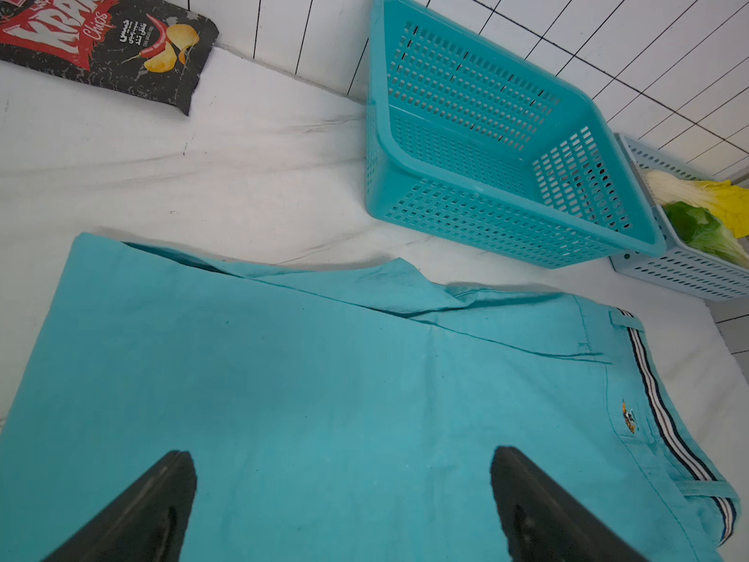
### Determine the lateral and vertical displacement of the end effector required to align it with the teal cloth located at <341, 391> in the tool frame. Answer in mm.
Right 11 mm, then down 94 mm

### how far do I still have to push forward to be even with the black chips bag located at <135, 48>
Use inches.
Approximately 13 in

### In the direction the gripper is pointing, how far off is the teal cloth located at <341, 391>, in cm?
Approximately 12 cm

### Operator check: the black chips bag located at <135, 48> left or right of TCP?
Left

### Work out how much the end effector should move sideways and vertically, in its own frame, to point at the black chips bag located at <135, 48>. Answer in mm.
Left 193 mm, then up 140 mm

